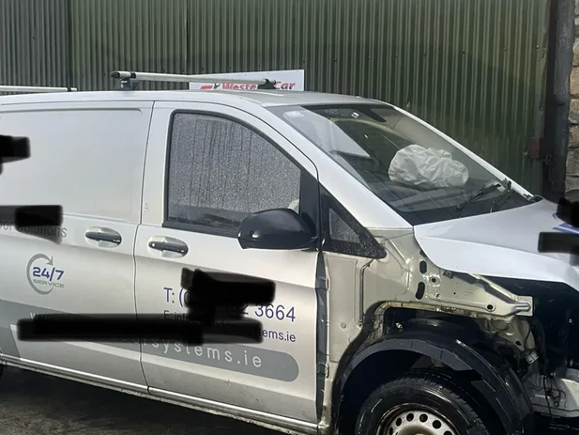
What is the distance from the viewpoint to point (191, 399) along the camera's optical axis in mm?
4569

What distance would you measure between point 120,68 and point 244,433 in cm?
593

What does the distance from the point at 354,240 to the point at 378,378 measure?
0.69m

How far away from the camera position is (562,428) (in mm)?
3735

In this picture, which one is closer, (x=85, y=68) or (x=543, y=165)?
(x=543, y=165)

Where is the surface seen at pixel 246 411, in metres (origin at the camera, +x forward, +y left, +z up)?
(4.36, 0.22, -1.00)

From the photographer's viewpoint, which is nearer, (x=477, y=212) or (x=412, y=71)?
(x=477, y=212)

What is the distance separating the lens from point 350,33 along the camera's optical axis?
806 cm

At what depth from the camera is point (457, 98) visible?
7.43 m

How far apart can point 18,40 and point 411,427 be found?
873 centimetres

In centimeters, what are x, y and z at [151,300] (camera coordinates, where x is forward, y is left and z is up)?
(454, 74, -44)

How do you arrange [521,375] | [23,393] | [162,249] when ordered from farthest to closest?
[23,393]
[162,249]
[521,375]

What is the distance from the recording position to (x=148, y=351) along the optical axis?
4.61 metres

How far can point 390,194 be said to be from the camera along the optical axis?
13.6ft

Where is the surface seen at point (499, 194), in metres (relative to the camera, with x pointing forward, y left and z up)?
(4.84, -1.19, 0.13)

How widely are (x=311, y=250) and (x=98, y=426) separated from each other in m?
2.15

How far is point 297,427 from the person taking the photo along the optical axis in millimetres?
4205

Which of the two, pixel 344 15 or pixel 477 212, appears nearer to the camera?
pixel 477 212

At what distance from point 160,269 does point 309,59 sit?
4.35 metres

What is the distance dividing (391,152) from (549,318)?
1.25 m

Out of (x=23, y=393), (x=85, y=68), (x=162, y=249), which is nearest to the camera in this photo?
(x=162, y=249)

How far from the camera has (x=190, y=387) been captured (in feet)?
14.8

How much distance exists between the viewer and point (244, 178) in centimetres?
439
